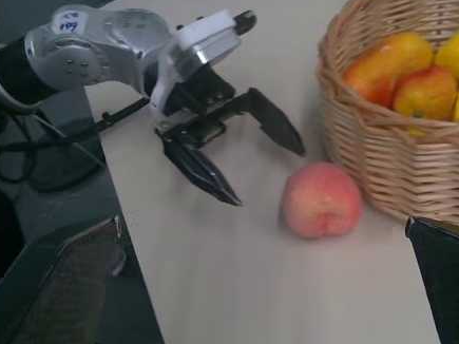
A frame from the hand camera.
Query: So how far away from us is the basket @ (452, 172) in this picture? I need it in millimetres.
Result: In this image, the depth of the basket @ (452, 172) is roughly 262 millimetres.
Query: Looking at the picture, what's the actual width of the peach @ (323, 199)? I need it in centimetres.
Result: The true width of the peach @ (323, 199) is 5.8 centimetres.
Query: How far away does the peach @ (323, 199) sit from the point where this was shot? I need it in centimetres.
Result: The range from the camera to the peach @ (323, 199) is 30.0 centimetres.
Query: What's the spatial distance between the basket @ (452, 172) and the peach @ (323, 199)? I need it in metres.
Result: The basket @ (452, 172) and the peach @ (323, 199) sit about 0.085 metres from each other.
